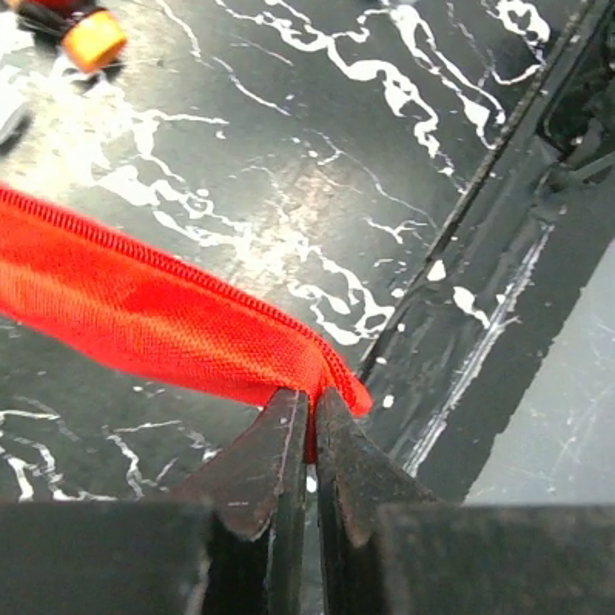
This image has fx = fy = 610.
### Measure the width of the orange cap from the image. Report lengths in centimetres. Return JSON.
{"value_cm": 2.8}

